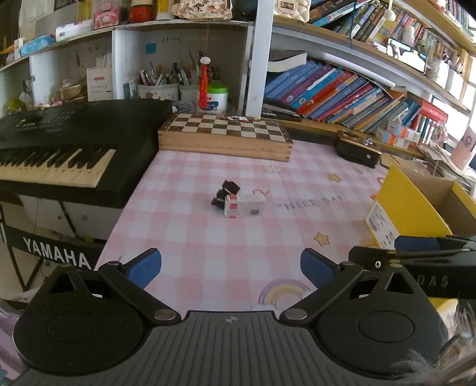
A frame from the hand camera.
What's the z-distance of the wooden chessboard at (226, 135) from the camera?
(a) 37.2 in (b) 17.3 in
(b)

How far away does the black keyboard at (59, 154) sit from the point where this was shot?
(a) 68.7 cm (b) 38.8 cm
(b)

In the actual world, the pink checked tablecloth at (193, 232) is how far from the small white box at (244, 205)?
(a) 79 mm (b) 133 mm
(a)

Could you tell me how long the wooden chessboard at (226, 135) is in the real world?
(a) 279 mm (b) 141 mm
(a)

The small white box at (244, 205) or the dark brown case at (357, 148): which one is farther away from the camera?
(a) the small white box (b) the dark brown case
(b)

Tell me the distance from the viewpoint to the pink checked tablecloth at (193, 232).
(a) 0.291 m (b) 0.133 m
(a)

